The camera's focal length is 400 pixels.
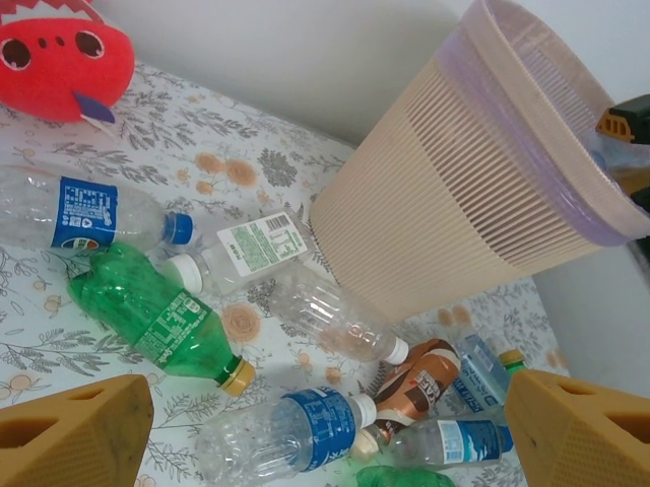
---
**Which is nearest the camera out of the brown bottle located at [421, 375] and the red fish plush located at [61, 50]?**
The closer one is the red fish plush.

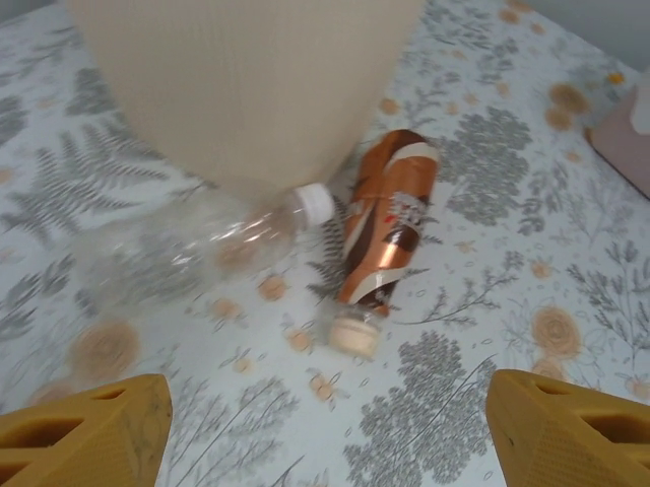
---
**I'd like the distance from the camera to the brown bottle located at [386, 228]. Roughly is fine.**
Roughly 27 centimetres.

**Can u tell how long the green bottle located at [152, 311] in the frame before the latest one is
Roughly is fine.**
Maybe 14 centimetres.

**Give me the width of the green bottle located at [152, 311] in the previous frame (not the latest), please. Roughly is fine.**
I'd estimate 6 centimetres.

